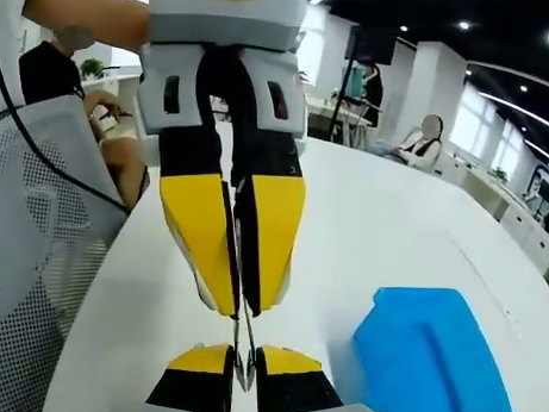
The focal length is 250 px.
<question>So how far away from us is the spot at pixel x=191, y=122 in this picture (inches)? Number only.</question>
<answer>3.5</answer>
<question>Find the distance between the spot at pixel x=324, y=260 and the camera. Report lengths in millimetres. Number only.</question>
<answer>278</answer>
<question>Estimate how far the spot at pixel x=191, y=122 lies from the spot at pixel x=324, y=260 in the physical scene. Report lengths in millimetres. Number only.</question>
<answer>229</answer>
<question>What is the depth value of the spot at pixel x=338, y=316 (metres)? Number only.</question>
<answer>0.212</answer>
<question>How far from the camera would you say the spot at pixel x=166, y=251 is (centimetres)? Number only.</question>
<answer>22.8</answer>
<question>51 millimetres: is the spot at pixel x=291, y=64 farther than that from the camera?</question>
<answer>yes</answer>
